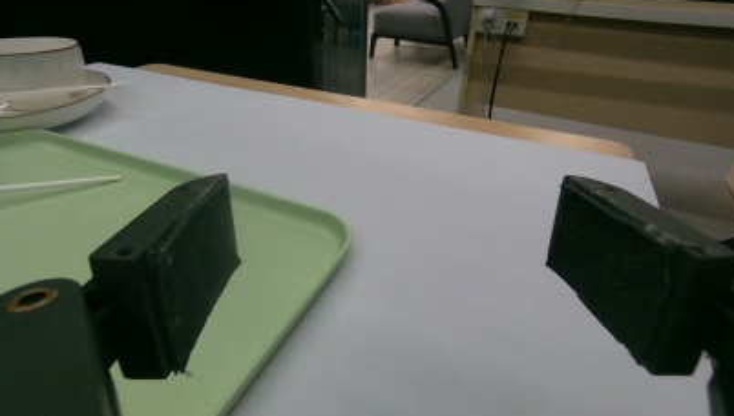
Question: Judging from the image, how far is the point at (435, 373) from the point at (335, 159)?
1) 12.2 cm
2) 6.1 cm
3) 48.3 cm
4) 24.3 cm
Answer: 4

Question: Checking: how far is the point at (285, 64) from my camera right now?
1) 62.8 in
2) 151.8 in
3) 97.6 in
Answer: 1

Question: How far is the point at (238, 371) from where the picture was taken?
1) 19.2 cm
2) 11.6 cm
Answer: 1

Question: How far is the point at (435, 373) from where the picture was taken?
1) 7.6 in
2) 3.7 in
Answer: 1

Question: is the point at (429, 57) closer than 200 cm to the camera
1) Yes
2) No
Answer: 2

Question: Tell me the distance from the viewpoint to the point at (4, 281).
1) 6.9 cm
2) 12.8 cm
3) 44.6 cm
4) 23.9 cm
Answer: 4

